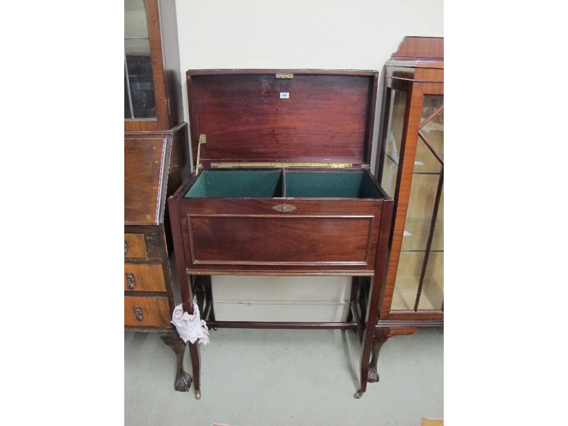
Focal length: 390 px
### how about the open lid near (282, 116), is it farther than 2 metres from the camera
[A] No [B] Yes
A

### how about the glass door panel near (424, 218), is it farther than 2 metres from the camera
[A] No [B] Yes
A

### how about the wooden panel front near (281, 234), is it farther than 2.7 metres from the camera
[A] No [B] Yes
A

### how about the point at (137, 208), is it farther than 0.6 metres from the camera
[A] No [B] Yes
B

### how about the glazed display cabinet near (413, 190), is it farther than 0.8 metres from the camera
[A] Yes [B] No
A

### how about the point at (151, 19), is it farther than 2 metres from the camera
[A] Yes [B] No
B

